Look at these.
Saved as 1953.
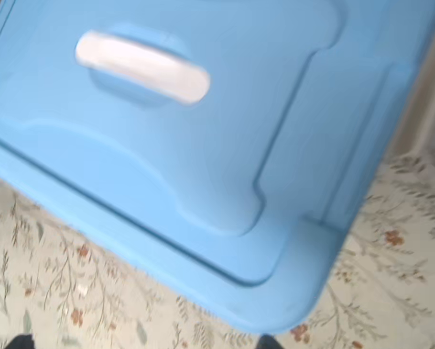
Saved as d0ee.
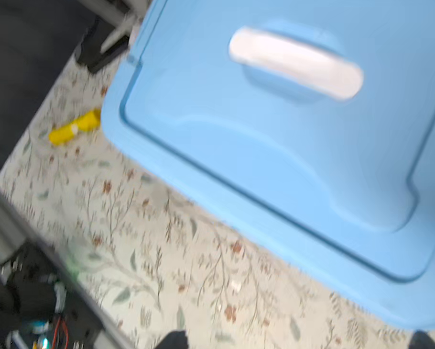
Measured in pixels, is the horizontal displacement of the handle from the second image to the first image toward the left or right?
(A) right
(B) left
B
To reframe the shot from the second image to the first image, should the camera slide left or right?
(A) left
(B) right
B
